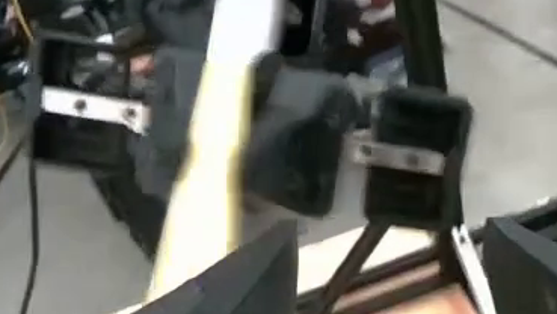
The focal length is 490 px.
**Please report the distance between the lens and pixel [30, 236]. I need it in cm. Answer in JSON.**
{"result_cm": 280.3}

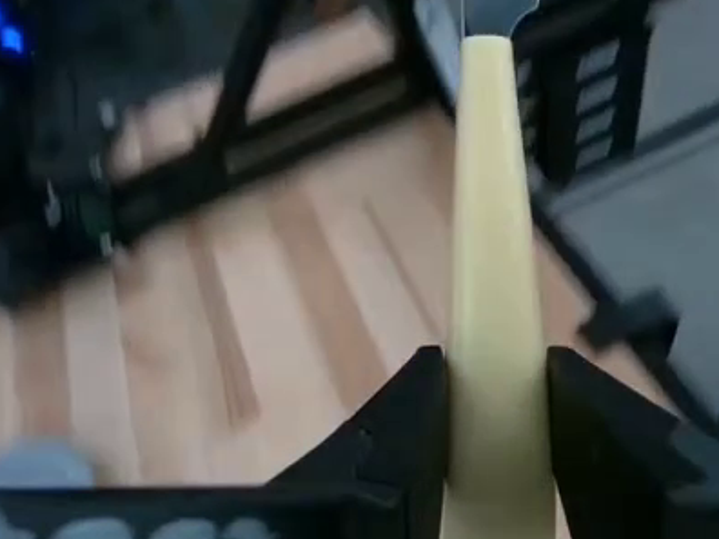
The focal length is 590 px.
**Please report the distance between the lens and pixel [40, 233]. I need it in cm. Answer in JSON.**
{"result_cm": 51.6}

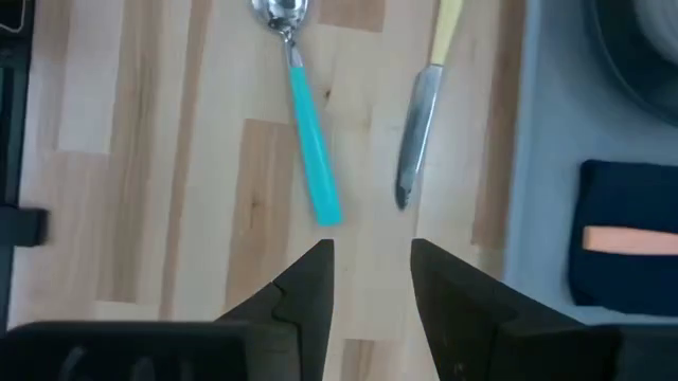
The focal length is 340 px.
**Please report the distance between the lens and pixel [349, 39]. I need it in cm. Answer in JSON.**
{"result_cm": 24.1}

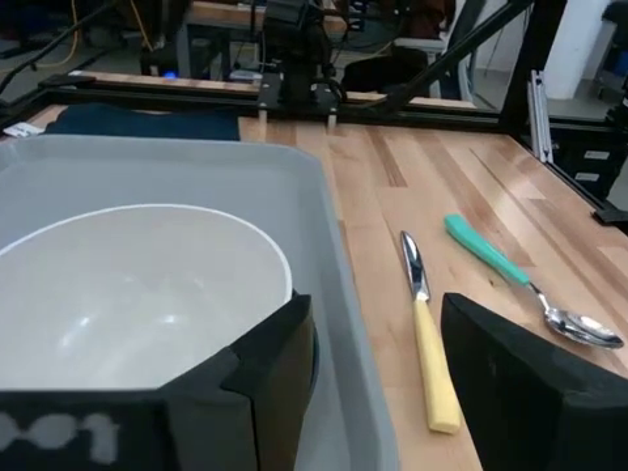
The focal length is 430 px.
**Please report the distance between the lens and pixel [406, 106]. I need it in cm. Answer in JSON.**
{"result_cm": 70.9}

